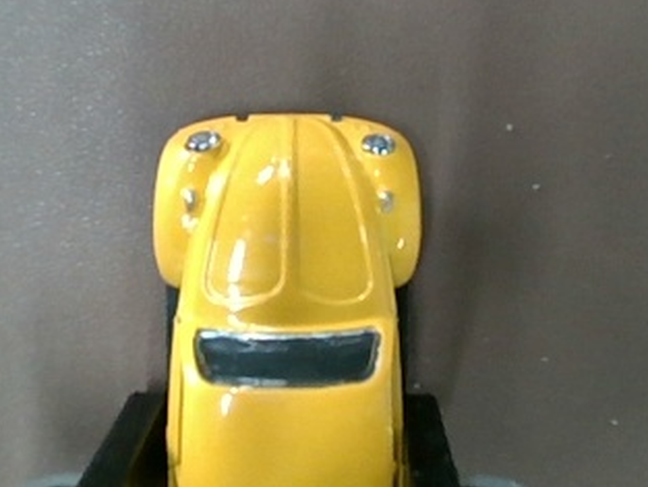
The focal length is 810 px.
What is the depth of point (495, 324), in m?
0.165
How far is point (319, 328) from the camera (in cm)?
12.6
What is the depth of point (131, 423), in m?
0.147
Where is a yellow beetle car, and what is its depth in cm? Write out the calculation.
Position in the image: (286, 214)
Edge pixels: (170, 366), (398, 366)
Span in pixels = 398 - 170 = 228 px
Actual span ~ 3.6 cm
Depth = focal length * actual span / span in pixels = 810 * 3.6 / 228 = 12.8 cm
